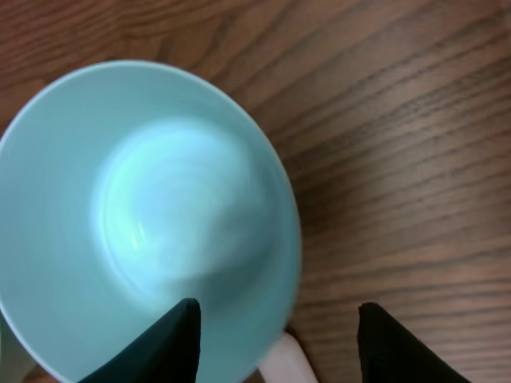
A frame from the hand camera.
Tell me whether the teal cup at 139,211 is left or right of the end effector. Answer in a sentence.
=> The teal cup at 139,211 is positioned to the gripper's left.
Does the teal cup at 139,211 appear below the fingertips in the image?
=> No.
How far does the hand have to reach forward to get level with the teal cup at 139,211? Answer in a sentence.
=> Measured along the approach axis, the fingertips are short of the teal cup at 139,211 by 7.4 cm.
